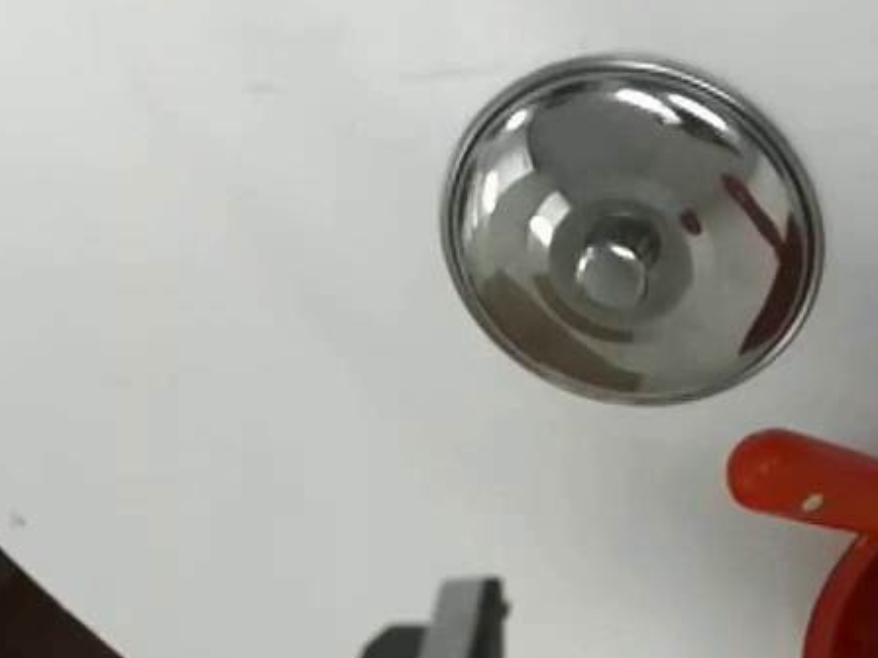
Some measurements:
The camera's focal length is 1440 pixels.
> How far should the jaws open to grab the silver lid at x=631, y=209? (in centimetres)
Around 9.1cm.
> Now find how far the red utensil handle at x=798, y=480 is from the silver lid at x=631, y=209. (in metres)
Around 0.104m.
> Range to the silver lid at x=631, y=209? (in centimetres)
Around 33.5cm.
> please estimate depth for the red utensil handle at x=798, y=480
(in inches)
Around 10.1in.
